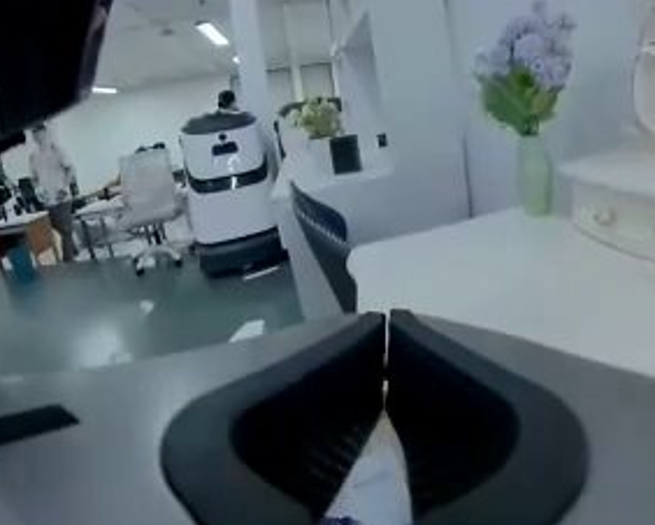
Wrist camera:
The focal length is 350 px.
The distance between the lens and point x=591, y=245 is 37.0cm.
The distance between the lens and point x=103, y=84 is 389.3cm.
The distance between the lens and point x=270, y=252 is 249.4cm.
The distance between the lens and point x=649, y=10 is 24.0cm.
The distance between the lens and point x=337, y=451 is 10.3cm.
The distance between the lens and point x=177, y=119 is 414.7cm.
